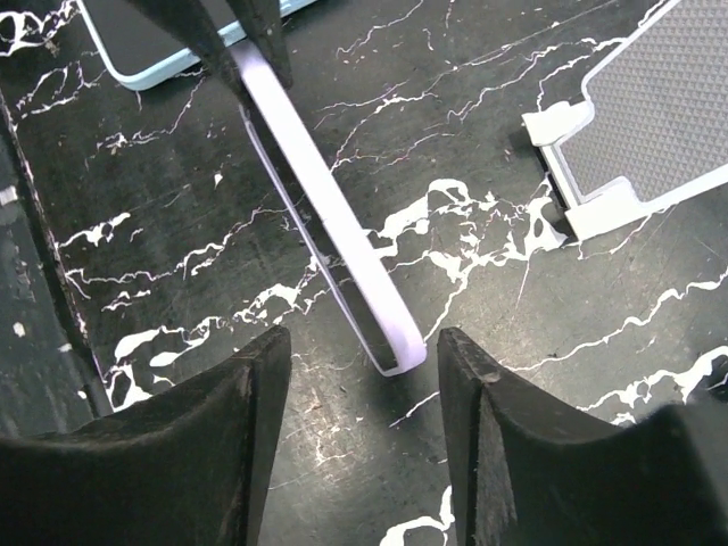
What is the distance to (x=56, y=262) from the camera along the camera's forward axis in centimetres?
27.6

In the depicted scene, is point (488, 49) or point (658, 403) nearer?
point (658, 403)

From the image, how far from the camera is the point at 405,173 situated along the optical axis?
260 millimetres

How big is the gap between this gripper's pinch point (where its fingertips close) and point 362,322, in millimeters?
95

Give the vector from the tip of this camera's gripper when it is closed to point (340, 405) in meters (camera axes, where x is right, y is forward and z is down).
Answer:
(-0.011, 0.100, 0.048)

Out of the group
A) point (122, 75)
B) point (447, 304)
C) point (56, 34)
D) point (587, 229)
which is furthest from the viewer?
point (56, 34)

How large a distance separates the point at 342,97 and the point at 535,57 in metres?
0.106

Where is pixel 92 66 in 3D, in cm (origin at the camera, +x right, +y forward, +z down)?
(-15.4, 28.7, -11.7)

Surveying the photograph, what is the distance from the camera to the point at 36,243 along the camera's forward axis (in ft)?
0.915

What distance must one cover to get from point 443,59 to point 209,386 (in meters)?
0.231

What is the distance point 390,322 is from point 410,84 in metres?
0.146

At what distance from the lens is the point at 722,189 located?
9.54 inches

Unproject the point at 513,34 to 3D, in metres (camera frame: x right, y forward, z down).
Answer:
(0.081, 0.264, -0.129)

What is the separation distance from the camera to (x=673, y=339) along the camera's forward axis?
236 millimetres

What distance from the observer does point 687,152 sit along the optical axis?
183 millimetres

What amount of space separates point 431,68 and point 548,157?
80 millimetres

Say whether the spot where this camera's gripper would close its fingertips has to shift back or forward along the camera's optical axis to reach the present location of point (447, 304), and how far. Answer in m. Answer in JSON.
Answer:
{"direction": "forward", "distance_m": 0.100}

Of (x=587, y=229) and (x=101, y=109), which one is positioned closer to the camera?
(x=587, y=229)

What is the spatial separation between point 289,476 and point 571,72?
25.6cm

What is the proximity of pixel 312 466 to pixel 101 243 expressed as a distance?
16.4 cm

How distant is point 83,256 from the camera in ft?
0.897

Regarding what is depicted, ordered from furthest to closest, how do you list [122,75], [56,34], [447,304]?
[56,34] → [122,75] → [447,304]

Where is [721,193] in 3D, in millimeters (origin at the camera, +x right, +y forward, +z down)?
(183, 242, -40)

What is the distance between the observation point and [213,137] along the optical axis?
0.274 m

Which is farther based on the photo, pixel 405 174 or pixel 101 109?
pixel 101 109

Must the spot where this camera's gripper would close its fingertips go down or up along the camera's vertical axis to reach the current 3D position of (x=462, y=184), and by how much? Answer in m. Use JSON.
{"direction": "up", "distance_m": 0.065}

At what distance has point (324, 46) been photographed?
27.4 centimetres
